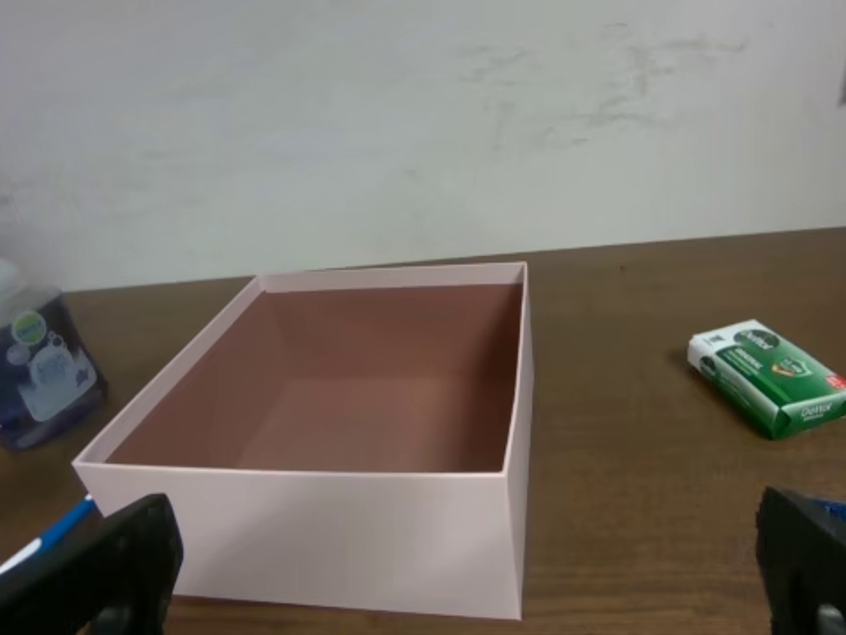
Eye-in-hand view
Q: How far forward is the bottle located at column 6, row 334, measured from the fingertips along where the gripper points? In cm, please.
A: 27.7
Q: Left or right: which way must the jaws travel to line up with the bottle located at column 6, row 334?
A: left
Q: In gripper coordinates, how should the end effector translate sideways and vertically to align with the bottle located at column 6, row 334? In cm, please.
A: left 31.1 / down 10.3
